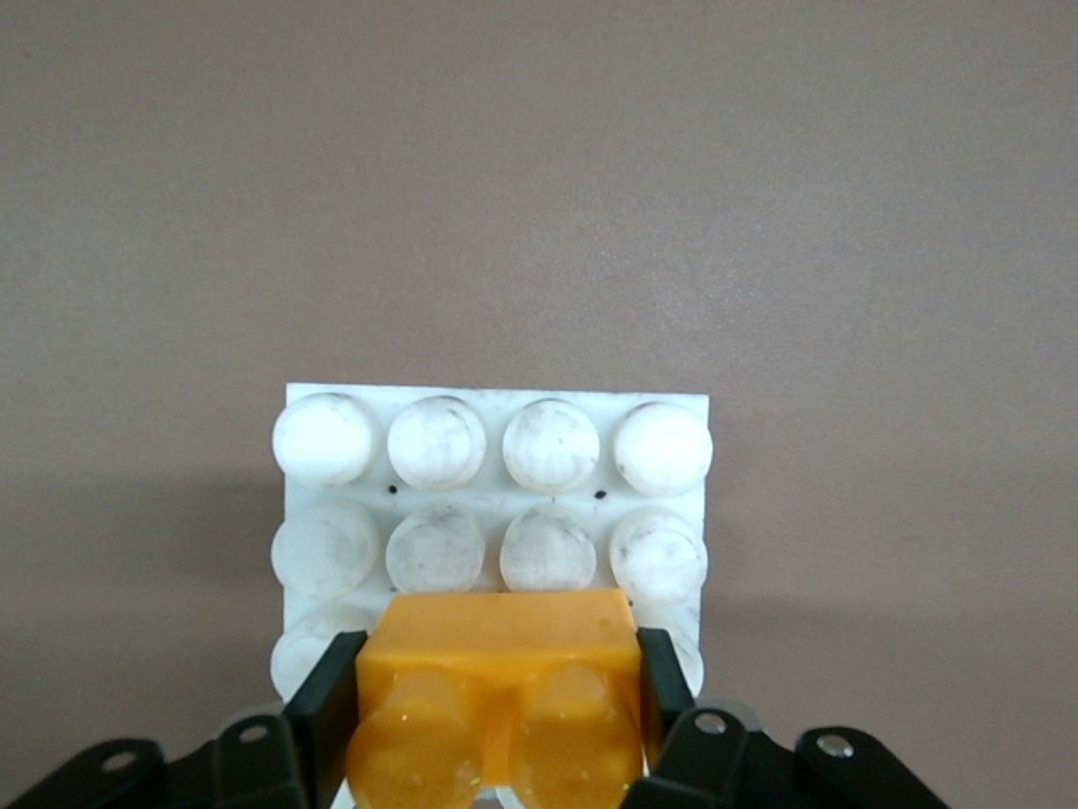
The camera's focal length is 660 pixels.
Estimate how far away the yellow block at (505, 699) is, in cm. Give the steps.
Physical size ≈ 5.5 cm
Edges: (359, 699), (637, 699)
Apparent size = 637 − 359 = 278 px
Distance from the camera = focal length × physical size ÷ apparent size = 660 × 5.5 ÷ 278 = 13.1 cm
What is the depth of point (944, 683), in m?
0.211
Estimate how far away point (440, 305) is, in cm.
20.1
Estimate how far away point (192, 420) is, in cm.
20.0
